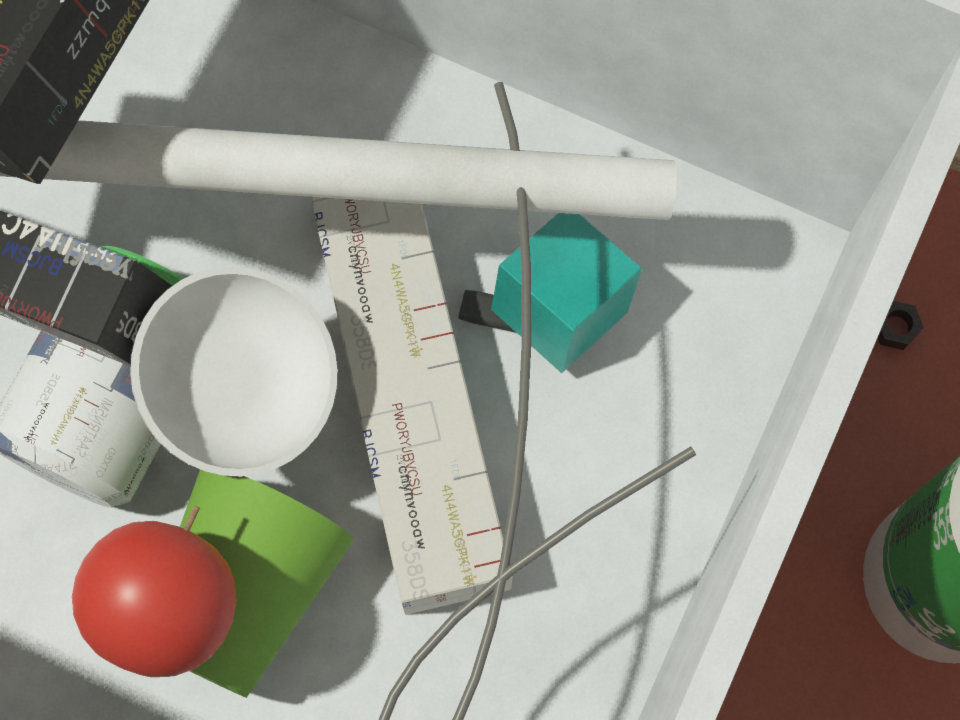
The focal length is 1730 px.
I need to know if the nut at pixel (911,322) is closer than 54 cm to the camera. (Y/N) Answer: N
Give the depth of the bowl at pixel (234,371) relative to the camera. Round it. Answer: 74 cm
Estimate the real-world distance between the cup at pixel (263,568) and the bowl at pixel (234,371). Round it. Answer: 9 cm
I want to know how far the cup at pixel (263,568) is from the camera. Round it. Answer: 71 cm
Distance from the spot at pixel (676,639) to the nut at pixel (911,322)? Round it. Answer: 19 cm
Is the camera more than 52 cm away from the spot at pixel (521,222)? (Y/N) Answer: Y
